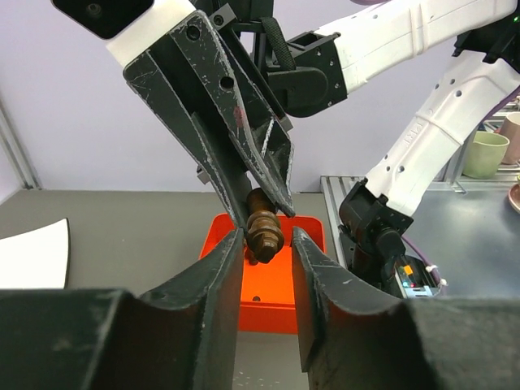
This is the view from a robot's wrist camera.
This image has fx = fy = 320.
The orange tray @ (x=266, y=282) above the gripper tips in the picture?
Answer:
no
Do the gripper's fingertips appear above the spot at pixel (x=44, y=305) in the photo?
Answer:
yes
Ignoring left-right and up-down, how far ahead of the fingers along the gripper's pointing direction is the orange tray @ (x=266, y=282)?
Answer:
132 mm
